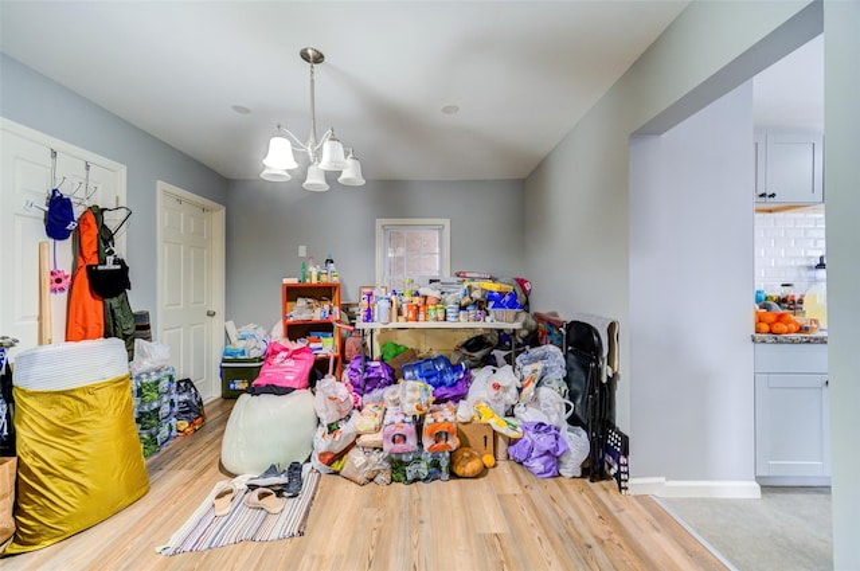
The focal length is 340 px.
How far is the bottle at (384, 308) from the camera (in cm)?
285.2
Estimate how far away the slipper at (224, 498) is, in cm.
187.1
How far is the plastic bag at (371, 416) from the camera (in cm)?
225.4
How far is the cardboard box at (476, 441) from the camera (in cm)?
232.4
